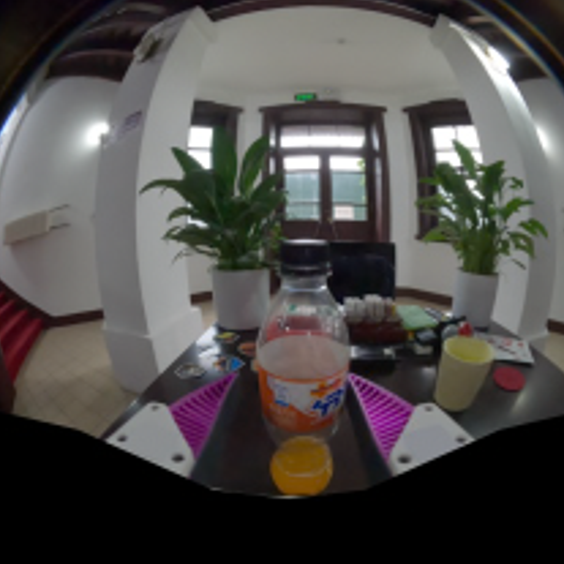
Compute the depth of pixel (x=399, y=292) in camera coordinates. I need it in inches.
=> About 130.6 in.
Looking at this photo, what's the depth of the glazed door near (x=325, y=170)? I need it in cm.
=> Depth: 346.0 cm.
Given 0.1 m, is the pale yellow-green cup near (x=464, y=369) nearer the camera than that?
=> No.
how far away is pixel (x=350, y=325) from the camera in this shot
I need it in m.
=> Depth: 0.544 m.
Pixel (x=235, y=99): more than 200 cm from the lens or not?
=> Yes.
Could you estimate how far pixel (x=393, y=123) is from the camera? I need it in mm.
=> It's 2691 mm away.
